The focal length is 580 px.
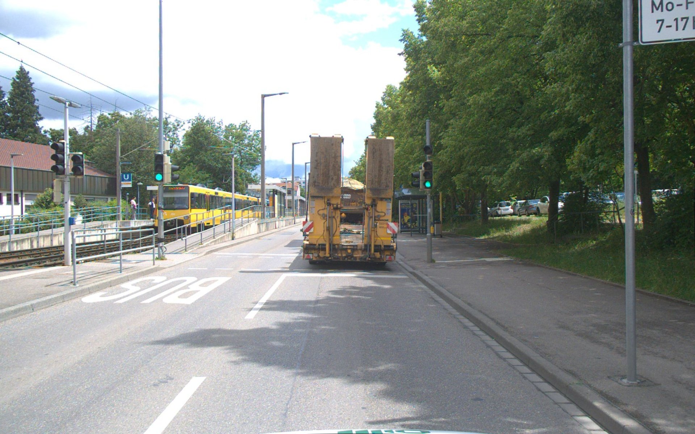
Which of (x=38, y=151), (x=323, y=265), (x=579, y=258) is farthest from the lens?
(x=38, y=151)

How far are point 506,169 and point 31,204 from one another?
39672 mm

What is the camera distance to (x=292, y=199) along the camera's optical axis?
7135 cm

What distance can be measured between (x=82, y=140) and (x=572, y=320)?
7164 cm

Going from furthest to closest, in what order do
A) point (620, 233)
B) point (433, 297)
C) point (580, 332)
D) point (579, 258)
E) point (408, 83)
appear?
point (408, 83) > point (620, 233) > point (579, 258) > point (433, 297) > point (580, 332)

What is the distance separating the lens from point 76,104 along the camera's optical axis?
15421 mm

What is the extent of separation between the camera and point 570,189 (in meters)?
23.1

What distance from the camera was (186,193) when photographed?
143 ft

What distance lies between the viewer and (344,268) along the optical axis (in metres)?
15.9

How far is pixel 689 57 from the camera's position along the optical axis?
37.9 feet

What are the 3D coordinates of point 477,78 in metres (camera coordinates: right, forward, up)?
(3.90, 18.30, 4.04)

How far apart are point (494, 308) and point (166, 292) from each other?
6056 millimetres

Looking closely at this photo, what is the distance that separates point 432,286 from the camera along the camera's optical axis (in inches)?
485

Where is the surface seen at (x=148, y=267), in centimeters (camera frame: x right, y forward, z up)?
(-509, 1452, -128)

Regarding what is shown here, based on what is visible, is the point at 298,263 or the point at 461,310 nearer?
the point at 461,310

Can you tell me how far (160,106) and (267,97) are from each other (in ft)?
82.4

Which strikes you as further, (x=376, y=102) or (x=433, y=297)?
(x=376, y=102)

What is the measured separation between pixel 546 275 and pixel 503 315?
5.13 meters

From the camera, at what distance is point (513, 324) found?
7.74 meters

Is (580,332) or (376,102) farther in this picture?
(376,102)

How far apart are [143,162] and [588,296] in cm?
5179

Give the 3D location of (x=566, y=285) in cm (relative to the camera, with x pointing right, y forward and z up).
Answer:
(415, 1136, -133)

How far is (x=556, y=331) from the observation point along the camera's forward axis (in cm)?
719
